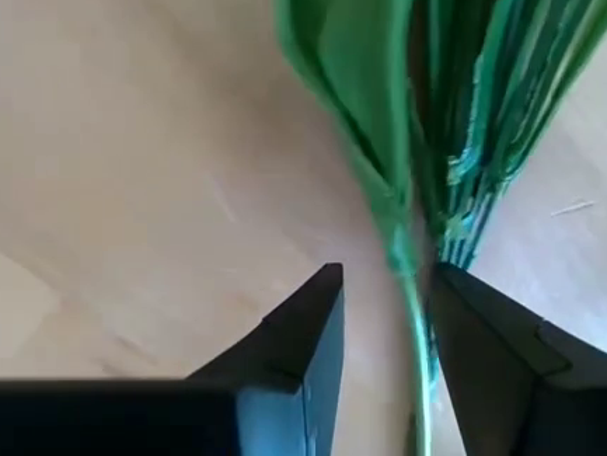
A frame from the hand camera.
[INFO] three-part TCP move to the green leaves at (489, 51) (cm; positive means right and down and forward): 2, -5, 0
